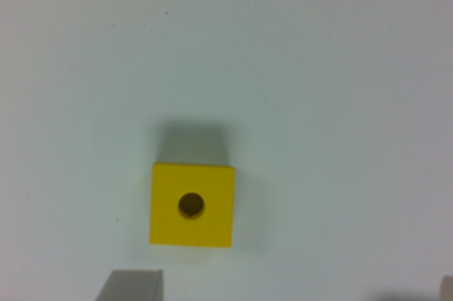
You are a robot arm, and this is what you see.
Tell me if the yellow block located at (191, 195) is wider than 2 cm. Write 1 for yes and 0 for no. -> 1
